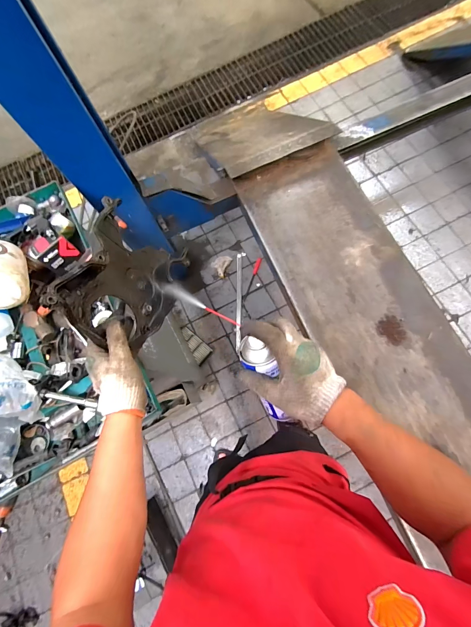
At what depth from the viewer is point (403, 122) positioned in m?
1.33

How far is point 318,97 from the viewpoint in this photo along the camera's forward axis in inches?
78.51

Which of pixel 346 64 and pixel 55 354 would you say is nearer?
pixel 55 354

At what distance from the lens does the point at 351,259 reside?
112.2 centimetres

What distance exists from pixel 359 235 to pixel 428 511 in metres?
1.00

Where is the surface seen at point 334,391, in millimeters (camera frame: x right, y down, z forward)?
(124, 98, 362)

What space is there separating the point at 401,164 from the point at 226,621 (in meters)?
2.22

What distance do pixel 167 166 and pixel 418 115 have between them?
4.610 feet

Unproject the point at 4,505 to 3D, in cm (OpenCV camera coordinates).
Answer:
(-118.4, 98.8, 148.0)

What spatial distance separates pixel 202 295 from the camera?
1631 millimetres

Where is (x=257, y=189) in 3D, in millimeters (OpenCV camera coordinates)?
(99, -549, 1286)

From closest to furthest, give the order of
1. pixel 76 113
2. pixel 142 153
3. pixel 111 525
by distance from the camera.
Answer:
pixel 111 525 → pixel 76 113 → pixel 142 153

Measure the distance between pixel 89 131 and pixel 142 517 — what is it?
2.940 ft

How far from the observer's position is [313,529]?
324 millimetres

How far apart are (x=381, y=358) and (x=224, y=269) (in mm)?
951

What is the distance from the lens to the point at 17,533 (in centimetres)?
145.7

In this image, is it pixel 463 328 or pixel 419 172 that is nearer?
pixel 463 328

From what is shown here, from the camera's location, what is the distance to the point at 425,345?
1.01m

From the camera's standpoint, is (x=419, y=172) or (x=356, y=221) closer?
(x=356, y=221)

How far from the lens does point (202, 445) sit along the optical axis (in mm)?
1446

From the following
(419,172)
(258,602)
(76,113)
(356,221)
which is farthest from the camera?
(419,172)

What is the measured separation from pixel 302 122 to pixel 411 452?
61.21 inches

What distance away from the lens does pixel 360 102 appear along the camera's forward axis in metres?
1.96
